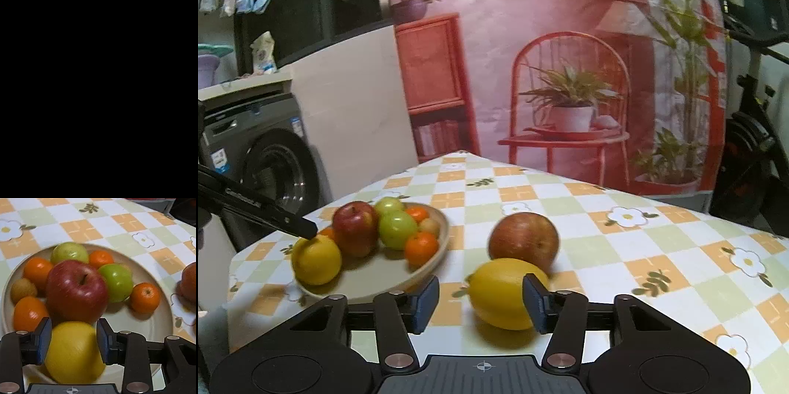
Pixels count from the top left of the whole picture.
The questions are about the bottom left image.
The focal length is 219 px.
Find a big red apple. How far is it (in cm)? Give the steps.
Location: (77, 292)
Edges: (45, 287), (108, 295)
Apparent size = sqrt((108 - 45)^2 + (295 - 287)^2) = 64 px
Physical size: about 6.0 cm
Depth = focal length * physical size / apparent size = 219 * 6.0 / 64 = 20.5 cm
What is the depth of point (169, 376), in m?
0.075
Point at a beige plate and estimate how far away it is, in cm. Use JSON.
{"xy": [165, 307], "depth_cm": 25.1}
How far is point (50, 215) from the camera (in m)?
0.372
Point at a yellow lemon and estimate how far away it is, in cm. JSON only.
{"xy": [74, 355], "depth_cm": 14.7}
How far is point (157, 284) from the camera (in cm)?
27.0
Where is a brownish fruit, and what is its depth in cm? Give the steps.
Location: (23, 290)
Edges: (9, 295), (34, 285)
Apparent size = sqrt((34 - 9)^2 + (295 - 285)^2) = 27 px
Physical size: about 2.8 cm
Depth = focal length * physical size / apparent size = 219 * 2.8 / 27 = 22.7 cm
